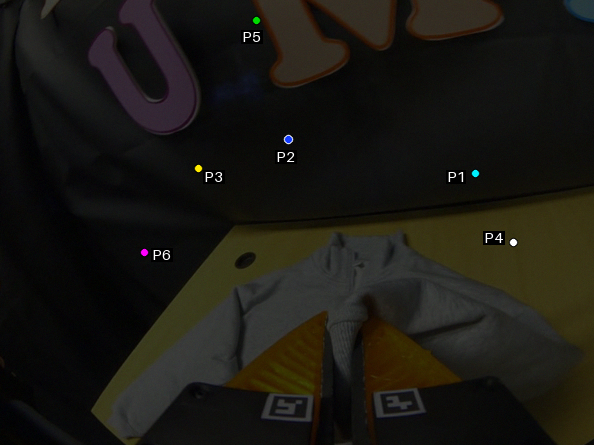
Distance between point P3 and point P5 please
Around 367 mm.
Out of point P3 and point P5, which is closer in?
Point P5.
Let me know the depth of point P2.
Around 476 mm.
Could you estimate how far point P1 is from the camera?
Around 404 mm.
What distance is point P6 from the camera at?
Around 783 mm.
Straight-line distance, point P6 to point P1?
Around 867 mm.
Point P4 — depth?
Around 364 mm.
